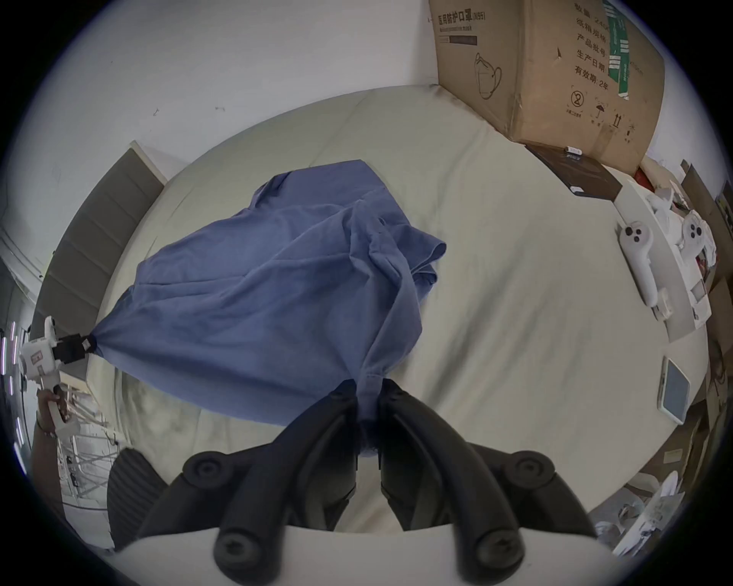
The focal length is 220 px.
Prompt: Is the spot at pixel (510, 289) nearer to the point the photo was taken from than the spot at pixel (209, 155)? Yes or no?
Response: Yes

Prompt: Between the spot at pixel (317, 154) and the spot at pixel (456, 155), what's the distance in inches? Roughly is fine.
Response: 10

Prompt: Determine the additional camera distance of the spot at pixel (317, 154) over the spot at pixel (349, 254). Report lengths in inches. Roughly is fine.
Response: 6

Prompt: What depth would a depth sensor at the camera report for the spot at pixel (287, 227) in inches? Roughly is fine.
Response: 10

Prompt: I want to know how far the spot at pixel (457, 159) is from the camera. Report lengths in inches. Roughly is fine.
Response: 11

